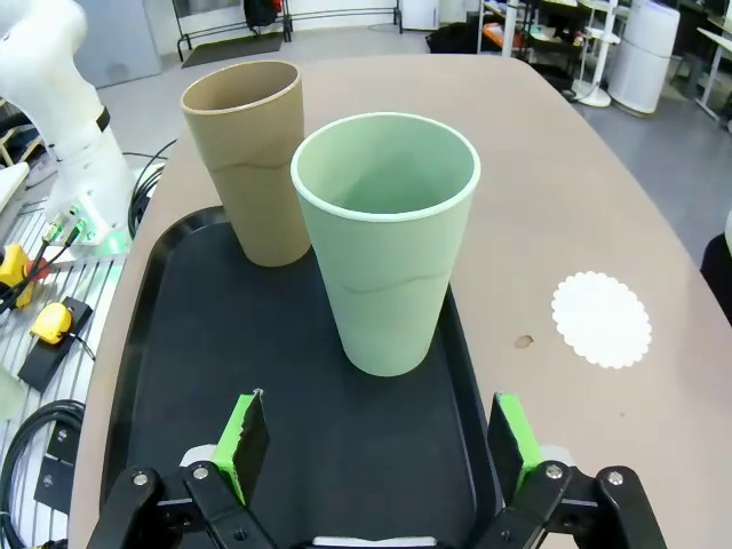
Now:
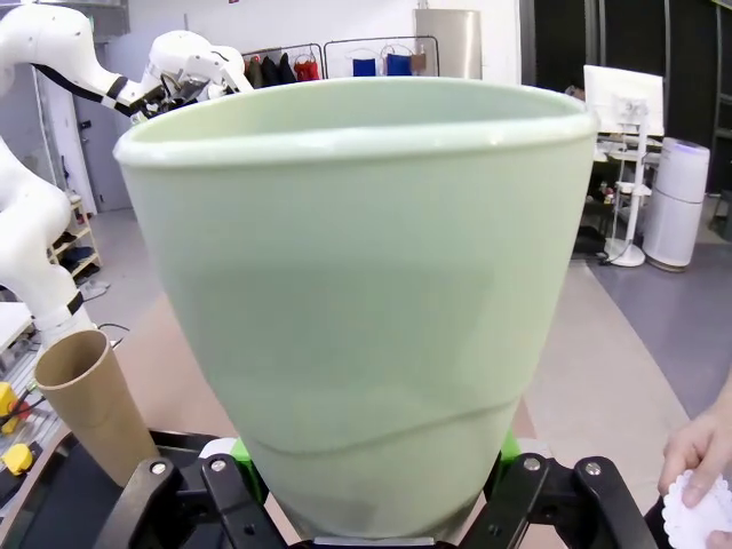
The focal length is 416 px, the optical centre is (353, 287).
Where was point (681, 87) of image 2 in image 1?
out of view
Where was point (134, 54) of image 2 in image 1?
out of view
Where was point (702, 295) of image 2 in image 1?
[670, 141]
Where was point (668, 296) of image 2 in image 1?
[638, 137]
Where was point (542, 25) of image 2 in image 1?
out of view
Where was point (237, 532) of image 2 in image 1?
on the gripper
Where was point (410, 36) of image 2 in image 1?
out of view
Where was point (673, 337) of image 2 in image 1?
[647, 173]
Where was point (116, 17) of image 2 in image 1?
out of view
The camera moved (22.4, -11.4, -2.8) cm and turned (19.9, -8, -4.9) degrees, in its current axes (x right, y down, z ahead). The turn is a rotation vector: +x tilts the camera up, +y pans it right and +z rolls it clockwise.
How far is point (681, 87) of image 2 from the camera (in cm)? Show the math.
Match in image 1: out of view, so can't triangulate
Estimated depth ~ 278.1 cm
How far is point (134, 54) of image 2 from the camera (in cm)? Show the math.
Match in image 1: out of view, so can't triangulate
Estimated depth ~ 311.9 cm
